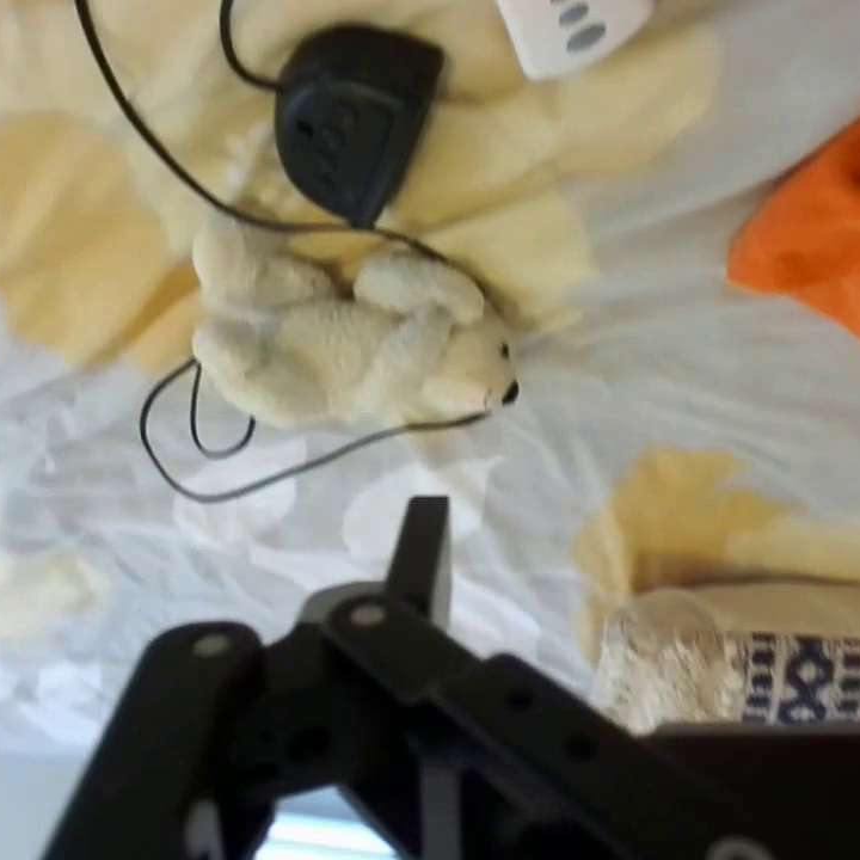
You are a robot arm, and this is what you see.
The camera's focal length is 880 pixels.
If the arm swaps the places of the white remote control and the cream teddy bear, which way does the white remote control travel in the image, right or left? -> left
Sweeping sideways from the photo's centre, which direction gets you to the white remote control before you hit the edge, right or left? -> right
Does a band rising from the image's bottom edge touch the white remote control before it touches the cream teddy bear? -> no
